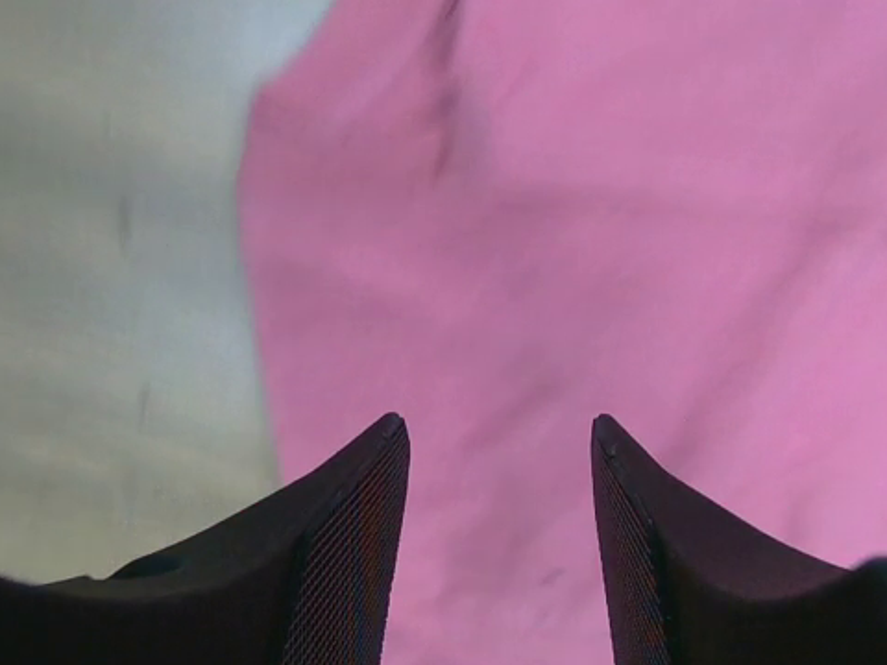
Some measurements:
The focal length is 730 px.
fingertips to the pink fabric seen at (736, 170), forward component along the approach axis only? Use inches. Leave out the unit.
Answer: 4.5
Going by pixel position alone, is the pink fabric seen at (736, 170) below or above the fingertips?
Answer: above
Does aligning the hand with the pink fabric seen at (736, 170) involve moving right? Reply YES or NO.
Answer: YES
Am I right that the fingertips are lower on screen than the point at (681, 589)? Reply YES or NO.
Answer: NO
